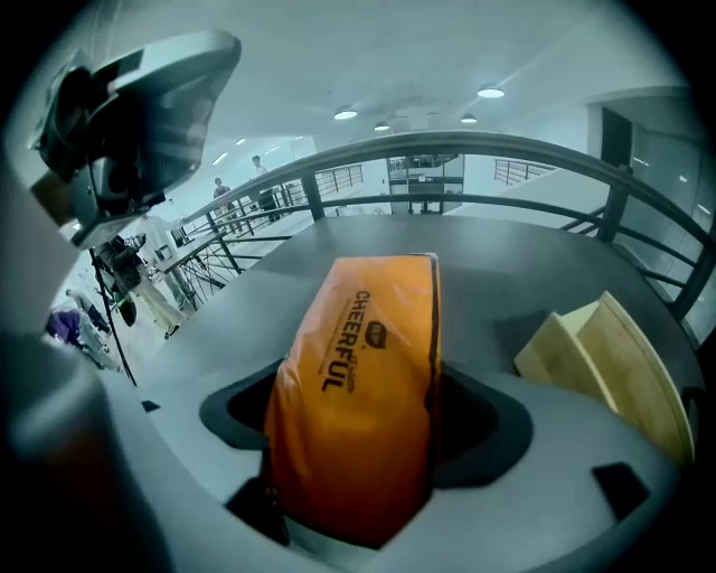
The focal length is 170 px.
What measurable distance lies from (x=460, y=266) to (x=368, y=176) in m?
8.684

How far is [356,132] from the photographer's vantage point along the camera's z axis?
5776 mm

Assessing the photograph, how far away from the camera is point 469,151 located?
18.00 inches

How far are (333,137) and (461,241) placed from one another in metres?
7.325

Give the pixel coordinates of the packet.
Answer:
(359,368)

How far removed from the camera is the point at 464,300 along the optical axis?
0.812 feet

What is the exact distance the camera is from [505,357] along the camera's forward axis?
162mm

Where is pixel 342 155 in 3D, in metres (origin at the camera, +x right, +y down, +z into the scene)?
(-0.068, -0.535, 0.612)

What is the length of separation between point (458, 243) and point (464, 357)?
0.308m

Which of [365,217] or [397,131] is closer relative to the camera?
[365,217]

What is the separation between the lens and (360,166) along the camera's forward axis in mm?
7218

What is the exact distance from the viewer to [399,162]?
6.675 meters

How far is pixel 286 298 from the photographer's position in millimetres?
333

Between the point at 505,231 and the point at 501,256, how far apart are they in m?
0.174

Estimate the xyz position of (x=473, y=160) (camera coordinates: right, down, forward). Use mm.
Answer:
(4612, -4914, 5184)

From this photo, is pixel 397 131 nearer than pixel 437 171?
Yes

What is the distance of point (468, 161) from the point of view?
5.321m

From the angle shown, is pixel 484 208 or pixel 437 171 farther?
pixel 437 171
